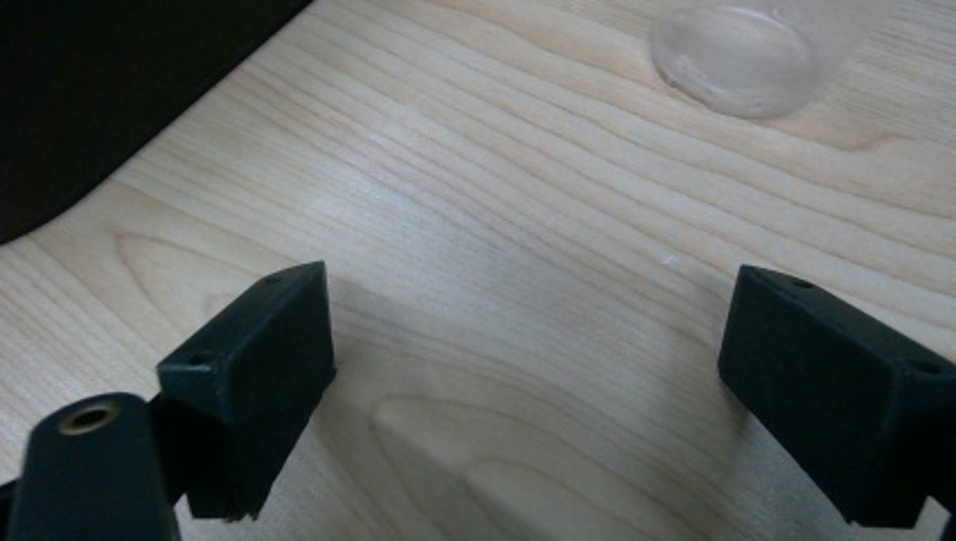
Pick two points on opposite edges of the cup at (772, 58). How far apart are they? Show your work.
Real size ≈ 5.6 cm
Opposite edges: (654, 58), (844, 58)
Apparent size = 844 - 654 = 190 px
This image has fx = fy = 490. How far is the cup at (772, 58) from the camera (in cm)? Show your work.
Depth = focal length · real size / apparent size = 490 · 5.6 / 190 = 14.4 cm
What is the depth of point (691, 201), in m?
0.12
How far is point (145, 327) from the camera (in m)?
0.10
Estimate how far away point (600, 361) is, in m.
0.10
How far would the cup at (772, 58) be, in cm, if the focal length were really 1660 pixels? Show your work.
Depth = focal length · real size / apparent size = 1660 · 5.6 / 190 = 48.9 cm
